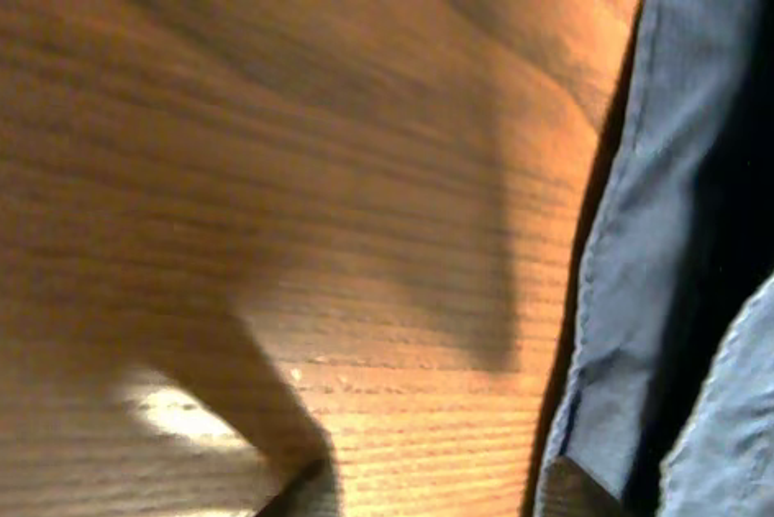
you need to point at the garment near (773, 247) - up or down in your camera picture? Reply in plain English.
Move the hand up.
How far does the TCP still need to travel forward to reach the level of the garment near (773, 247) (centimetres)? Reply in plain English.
It's 5.3 cm.
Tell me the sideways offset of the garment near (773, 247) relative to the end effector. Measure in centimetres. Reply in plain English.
8.3 cm right, roughly.
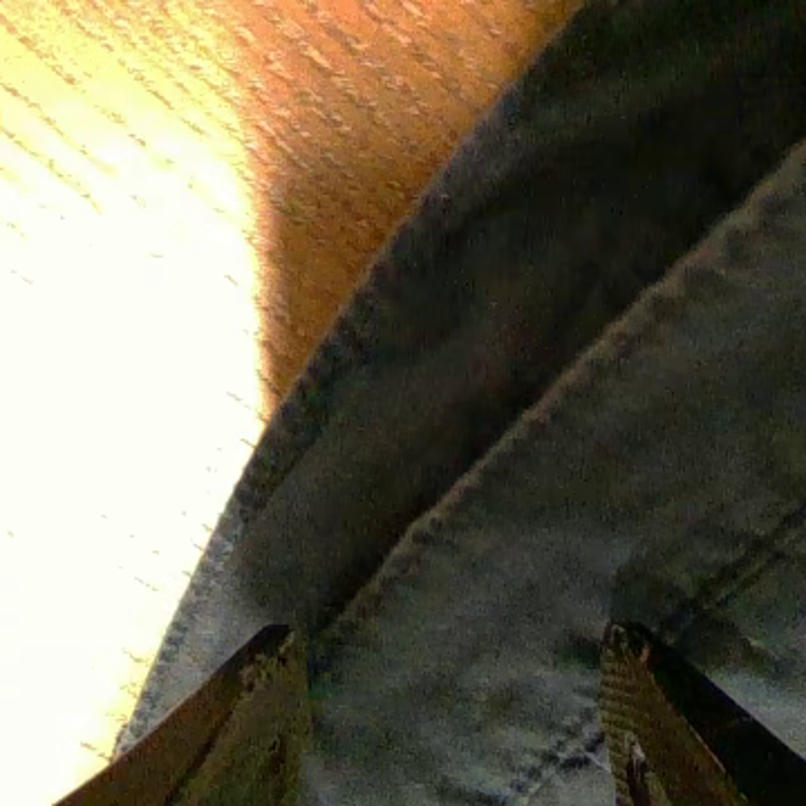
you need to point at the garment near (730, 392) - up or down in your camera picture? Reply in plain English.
Move the hand up.
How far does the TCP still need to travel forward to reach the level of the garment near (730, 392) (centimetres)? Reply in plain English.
It's 2.4 cm.
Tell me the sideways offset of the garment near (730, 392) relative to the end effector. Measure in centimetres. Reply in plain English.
4.0 cm right, roughly.
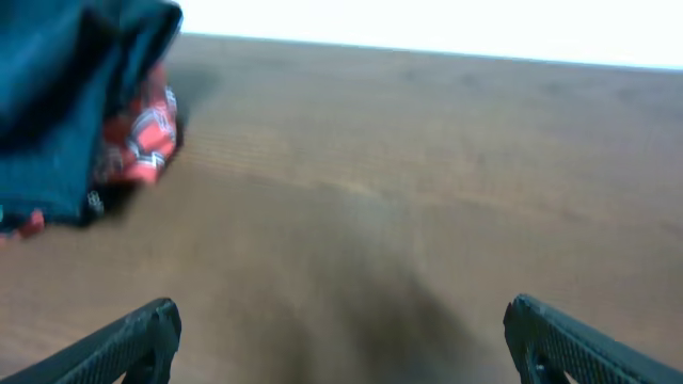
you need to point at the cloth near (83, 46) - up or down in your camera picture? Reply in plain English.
Move the hand up.
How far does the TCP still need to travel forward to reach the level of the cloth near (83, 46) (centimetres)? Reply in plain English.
It's 21.9 cm.
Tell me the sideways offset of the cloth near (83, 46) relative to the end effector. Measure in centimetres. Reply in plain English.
20.3 cm left, roughly.
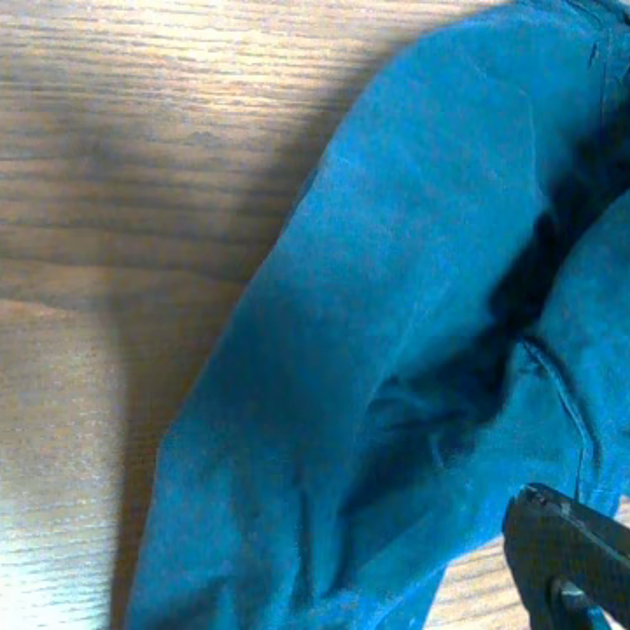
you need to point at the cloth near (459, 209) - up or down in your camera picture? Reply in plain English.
Move the hand up.
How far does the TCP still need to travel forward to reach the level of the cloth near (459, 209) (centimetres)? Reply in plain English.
It's 14.1 cm.
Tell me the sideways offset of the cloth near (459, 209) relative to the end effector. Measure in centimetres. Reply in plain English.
8.4 cm right, roughly.
